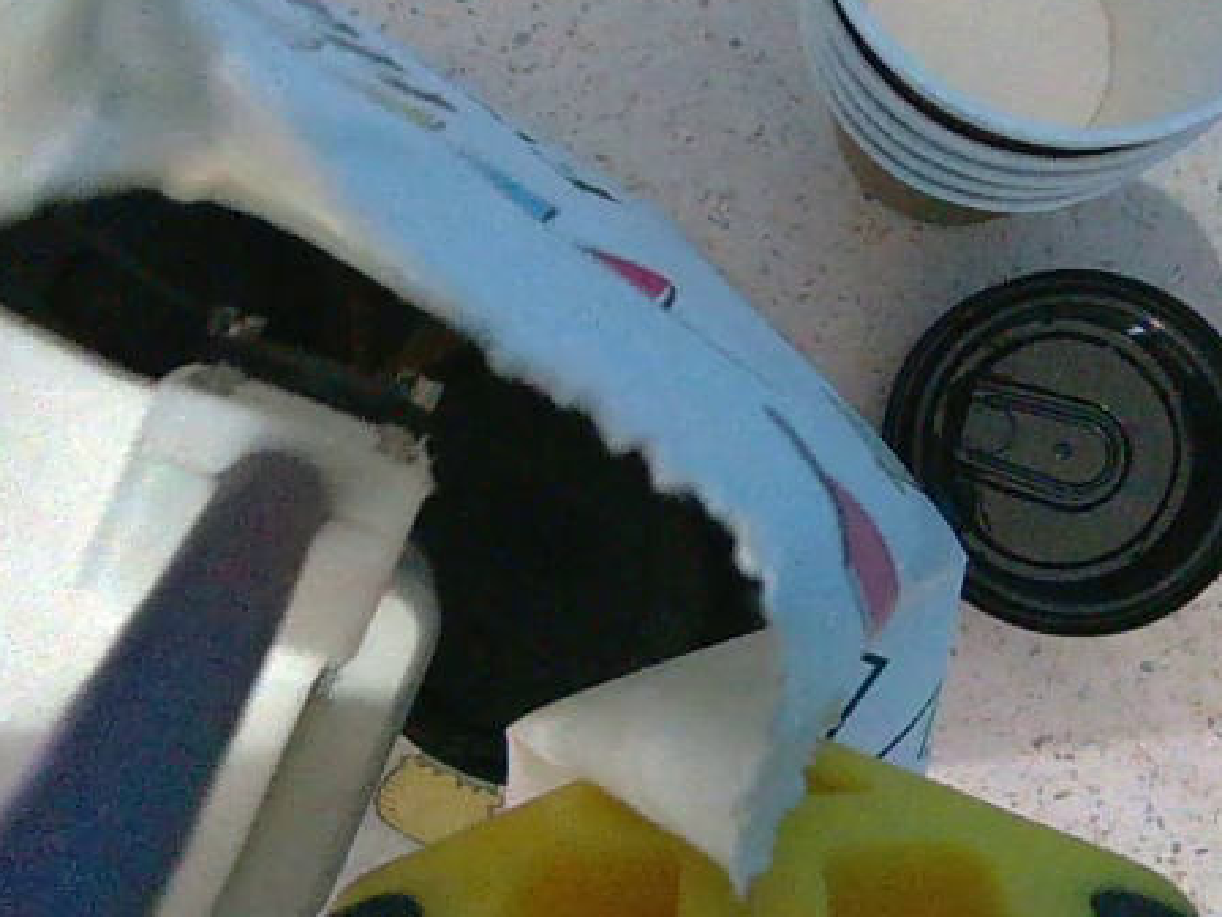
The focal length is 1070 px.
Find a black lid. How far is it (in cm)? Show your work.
Pixel: (1076, 420)
Edge pixels: (1003, 284), (1169, 611)
Apparent size = √((1169 − 1003)² + (611 − 284)²) = 367 px
Actual size ≈ 8.9 cm
Distance from the camera = focal length × actual size / apparent size = 1070 × 8.9 / 367 = 25.9 cm
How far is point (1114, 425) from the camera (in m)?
0.28
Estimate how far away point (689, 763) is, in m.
0.07
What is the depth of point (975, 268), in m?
0.31
